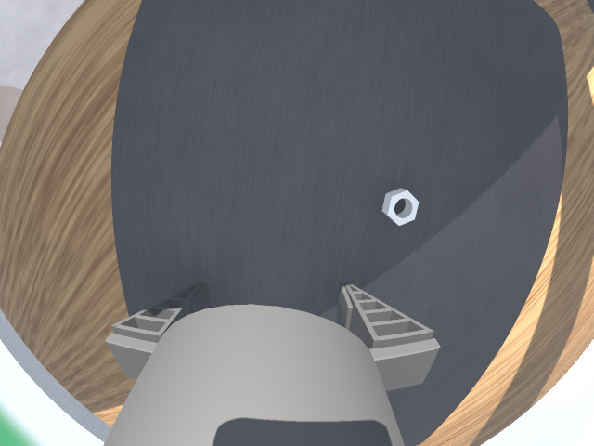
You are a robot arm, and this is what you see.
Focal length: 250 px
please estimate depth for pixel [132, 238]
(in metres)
About 0.125 m
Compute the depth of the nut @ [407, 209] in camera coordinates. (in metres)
About 0.119 m
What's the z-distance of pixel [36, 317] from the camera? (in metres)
About 0.150 m
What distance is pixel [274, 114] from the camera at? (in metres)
About 0.109 m
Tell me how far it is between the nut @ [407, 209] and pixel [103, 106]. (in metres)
About 0.185 m
